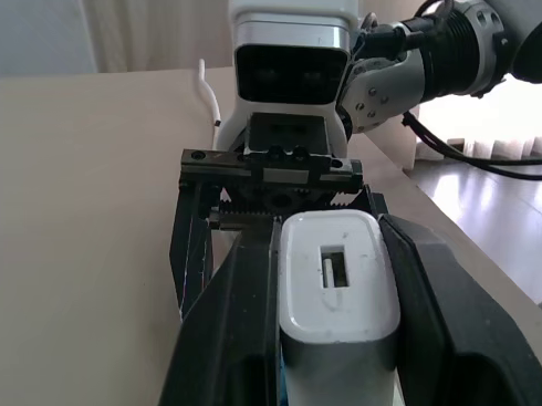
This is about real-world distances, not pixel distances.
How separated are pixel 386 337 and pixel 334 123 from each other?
0.430 ft

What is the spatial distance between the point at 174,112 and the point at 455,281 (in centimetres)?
42.7

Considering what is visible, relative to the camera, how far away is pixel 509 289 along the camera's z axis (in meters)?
0.210

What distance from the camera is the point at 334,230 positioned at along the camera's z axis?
0.092 metres

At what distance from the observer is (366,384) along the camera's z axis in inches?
3.05

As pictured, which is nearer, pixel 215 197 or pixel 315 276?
pixel 315 276

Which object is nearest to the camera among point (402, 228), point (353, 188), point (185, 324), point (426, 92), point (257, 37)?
point (185, 324)

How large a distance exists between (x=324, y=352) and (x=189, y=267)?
91mm

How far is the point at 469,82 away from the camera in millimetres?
272

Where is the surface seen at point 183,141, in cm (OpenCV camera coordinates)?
(-7.8, -5.5, 39.0)

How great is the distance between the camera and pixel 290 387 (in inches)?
3.24

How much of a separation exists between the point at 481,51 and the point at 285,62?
6.71 inches

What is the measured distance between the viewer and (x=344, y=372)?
0.076 meters

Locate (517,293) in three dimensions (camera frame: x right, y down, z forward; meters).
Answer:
(0.121, 0.045, 0.208)

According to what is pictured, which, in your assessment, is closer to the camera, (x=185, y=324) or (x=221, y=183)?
(x=185, y=324)

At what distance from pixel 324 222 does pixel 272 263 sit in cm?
2.0

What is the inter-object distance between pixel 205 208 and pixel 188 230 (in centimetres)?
1.5

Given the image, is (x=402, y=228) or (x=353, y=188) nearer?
(x=402, y=228)

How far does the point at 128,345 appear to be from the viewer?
0.621 ft

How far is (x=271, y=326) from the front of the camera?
6.5 centimetres

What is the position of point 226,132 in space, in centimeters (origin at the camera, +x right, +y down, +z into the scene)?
(-2.0, -3.2, 19.8)

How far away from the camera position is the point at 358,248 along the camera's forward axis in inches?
3.41

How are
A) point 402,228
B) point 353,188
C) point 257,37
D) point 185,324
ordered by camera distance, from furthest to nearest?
point 353,188
point 257,37
point 402,228
point 185,324
